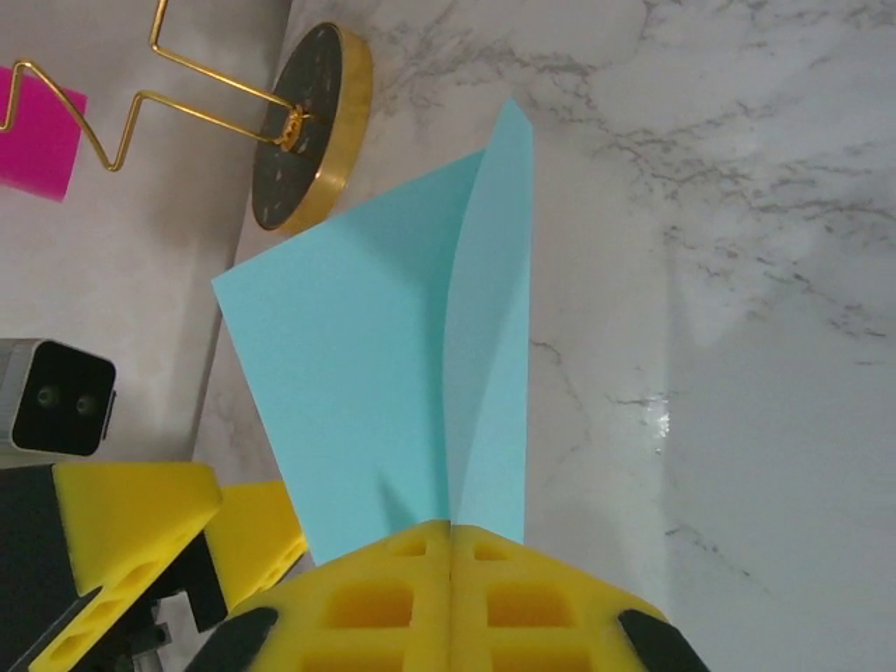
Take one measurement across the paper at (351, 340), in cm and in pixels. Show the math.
Actual size: about 6.7 cm
Edges: (238, 354), (527, 320)
Size in the image = sqrt((527 - 238)^2 + (354 - 320)^2) = 291 px
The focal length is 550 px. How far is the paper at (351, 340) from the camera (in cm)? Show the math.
Distance from the camera = focal length * actual size / size in the image = 550 * 6.7 / 291 = 12.7 cm
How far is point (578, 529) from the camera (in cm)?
18.3
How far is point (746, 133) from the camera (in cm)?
16.1
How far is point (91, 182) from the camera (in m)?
0.51
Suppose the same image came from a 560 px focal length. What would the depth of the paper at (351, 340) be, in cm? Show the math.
Distance from the camera = focal length * actual size / size in the image = 560 * 6.7 / 291 = 12.9 cm
